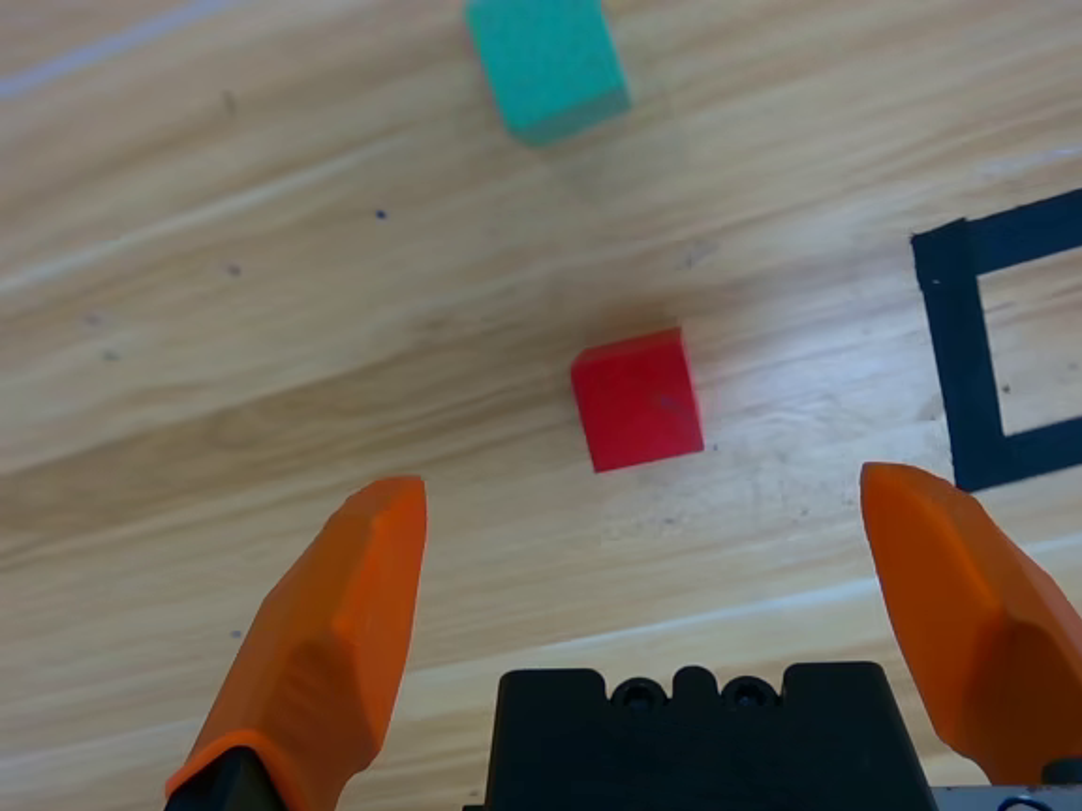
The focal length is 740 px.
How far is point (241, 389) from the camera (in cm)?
31.3
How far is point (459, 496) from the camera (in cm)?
31.5
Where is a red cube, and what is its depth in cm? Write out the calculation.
Position in the image: (639, 400)
Endpoints: (580, 414), (693, 388)
Apparent span = sqrt((693 - 580)^2 + (414 - 388)^2) = 116 px
Physical span ≈ 4.0 cm
Depth = focal length * physical span / apparent span = 740 * 4.0 / 116 = 25.5 cm
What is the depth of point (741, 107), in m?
0.262
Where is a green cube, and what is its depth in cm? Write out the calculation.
Position in the image: (545, 68)
Endpoints: (487, 79), (612, 37)
Apparent span = sqrt((612 - 487)^2 + (79 - 37)^2) = 132 px
Physical span ≈ 4.1 cm
Depth = focal length * physical span / apparent span = 740 * 4.1 / 132 = 23.0 cm
